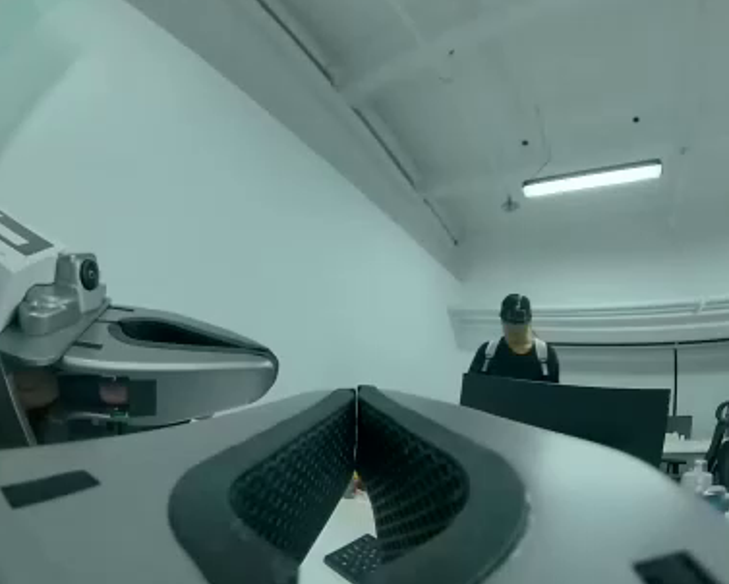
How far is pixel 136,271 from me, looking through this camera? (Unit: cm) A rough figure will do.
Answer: ~115 cm
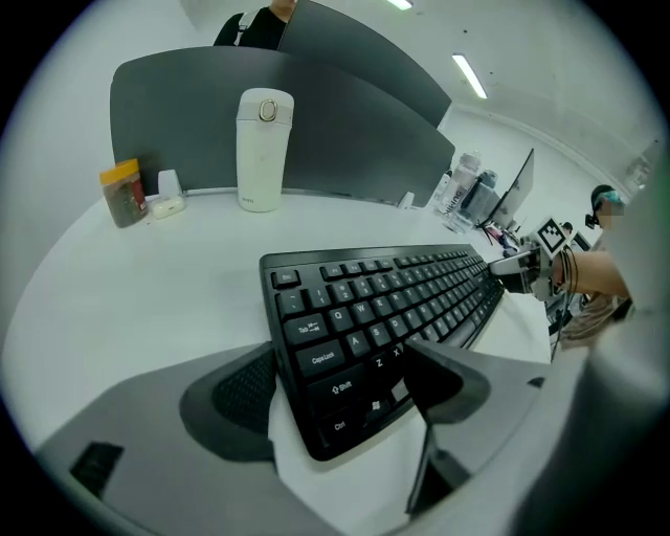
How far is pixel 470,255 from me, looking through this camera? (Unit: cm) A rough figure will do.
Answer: ~22 cm
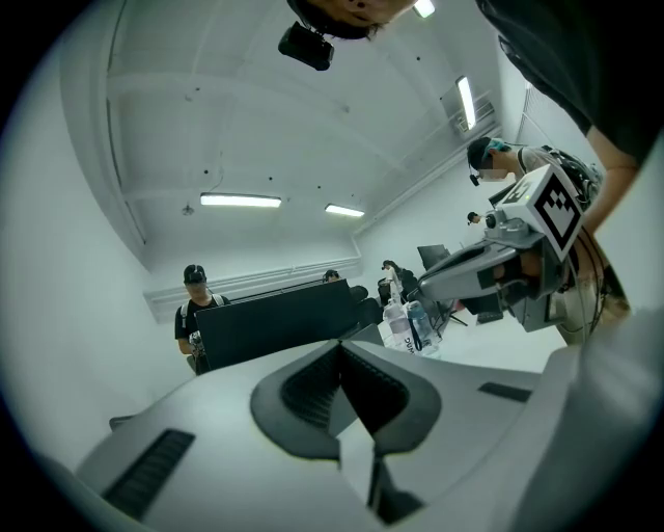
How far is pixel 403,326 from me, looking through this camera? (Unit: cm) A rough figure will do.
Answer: ~58 cm
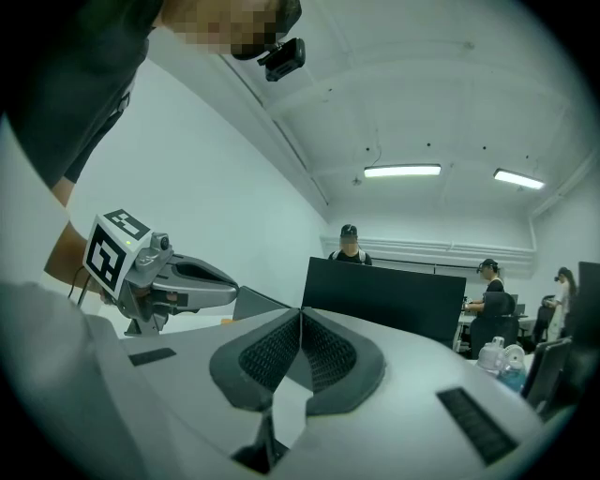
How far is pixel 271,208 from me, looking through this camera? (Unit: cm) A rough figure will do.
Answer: ~208 cm
